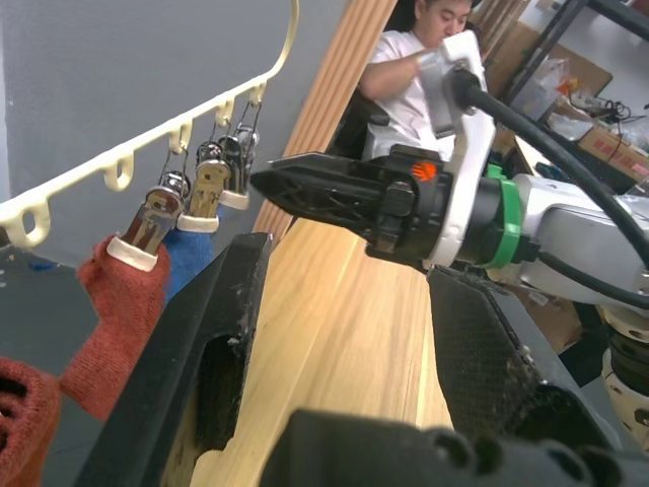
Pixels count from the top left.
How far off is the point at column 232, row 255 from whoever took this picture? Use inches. approximately 3.2 inches
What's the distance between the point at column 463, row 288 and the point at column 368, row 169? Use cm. approximately 12.1 centimeters
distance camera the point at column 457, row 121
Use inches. approximately 6.8 inches
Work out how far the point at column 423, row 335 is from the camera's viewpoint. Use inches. approximately 21.6 inches
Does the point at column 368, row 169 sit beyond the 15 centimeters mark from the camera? yes
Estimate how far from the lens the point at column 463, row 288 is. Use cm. approximately 8.6 centimeters
